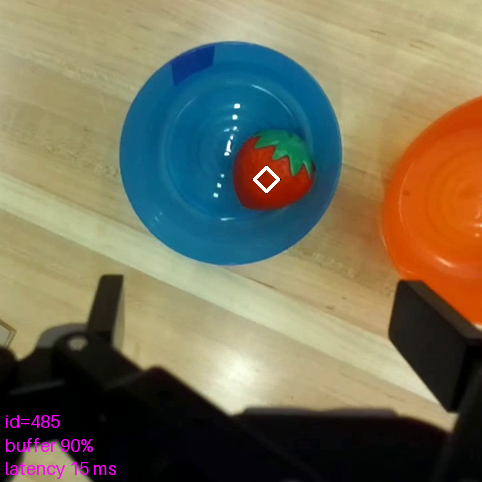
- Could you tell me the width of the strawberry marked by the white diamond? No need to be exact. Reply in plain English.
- Somewhere near 2 inches.
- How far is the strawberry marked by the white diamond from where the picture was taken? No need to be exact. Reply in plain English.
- It's 10 inches away.
